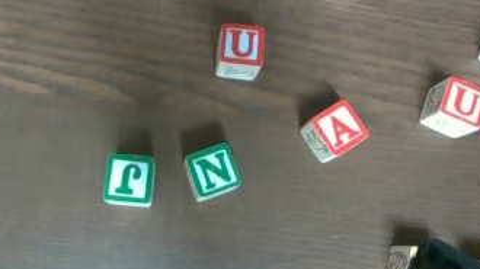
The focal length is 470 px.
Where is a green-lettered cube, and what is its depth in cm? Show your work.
Location: (130, 170)
Edges: (104, 177), (154, 182)
Span in the image = sqrt((154 - 104)**2 + (182 - 177)**2) = 50 px
Real span ~ 3.1 cm
Distance from the camera = focal length * real span / span in the image = 470 * 3.1 / 50 = 29.1 cm
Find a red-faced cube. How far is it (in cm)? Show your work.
Location: (333, 133)
Edges: (311, 147), (357, 117)
Span in the image = sqrt((357 - 311)**2 + (147 - 117)**2) = 55 px
Real span ~ 3.7 cm
Distance from the camera = focal length * real span / span in the image = 470 * 3.7 / 55 = 31.6 cm
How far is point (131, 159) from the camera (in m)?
0.304
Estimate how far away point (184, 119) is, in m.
0.345
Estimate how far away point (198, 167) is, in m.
0.305
